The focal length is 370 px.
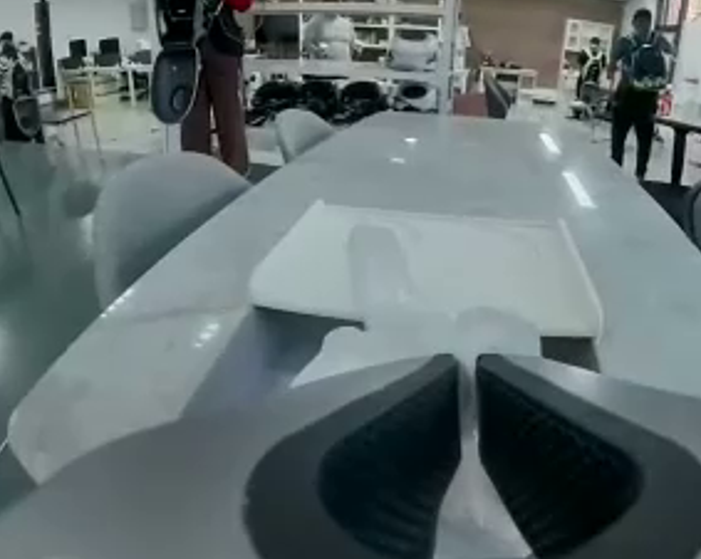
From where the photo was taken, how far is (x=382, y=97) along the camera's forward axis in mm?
2498

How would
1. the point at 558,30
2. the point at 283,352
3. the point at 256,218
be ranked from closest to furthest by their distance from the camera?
the point at 283,352 < the point at 256,218 < the point at 558,30

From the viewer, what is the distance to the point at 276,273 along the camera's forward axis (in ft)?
0.955

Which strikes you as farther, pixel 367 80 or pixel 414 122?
pixel 367 80

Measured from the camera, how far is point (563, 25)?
357.1 centimetres

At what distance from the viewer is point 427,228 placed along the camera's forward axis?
335mm

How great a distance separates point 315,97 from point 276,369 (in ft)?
8.343

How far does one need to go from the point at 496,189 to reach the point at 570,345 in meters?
0.429

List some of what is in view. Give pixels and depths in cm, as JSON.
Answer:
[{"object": "box", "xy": [427, 268], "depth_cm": 29.1}]

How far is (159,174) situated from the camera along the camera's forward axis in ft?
1.837

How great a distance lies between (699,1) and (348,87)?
16.847 ft

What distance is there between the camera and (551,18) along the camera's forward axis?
359.1 centimetres

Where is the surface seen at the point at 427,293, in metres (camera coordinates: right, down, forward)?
(0.053, 0.011, 0.267)

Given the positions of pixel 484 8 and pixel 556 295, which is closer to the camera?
pixel 556 295

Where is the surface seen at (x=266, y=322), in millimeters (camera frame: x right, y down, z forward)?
(-63, 33, 296)

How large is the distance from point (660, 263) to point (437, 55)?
219.7cm

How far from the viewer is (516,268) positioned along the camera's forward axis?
0.277m

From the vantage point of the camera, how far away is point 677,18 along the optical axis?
9.754 ft
